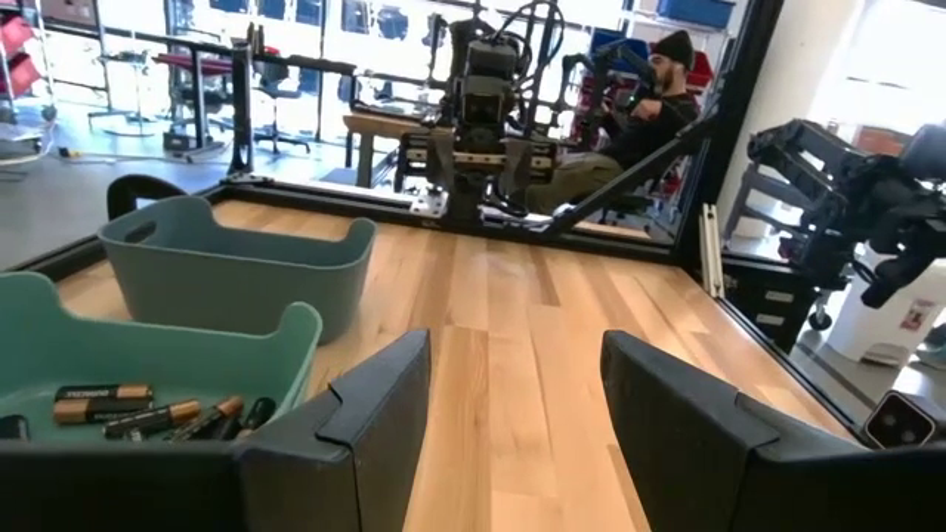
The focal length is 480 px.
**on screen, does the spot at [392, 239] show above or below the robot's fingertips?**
above

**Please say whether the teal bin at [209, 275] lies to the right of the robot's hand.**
no

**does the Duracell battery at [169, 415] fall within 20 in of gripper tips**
yes

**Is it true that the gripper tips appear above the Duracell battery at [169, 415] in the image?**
yes

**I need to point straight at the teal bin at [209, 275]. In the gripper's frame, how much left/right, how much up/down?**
left by 21.5 cm; down by 7.1 cm

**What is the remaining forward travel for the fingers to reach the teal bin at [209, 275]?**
24.2 cm

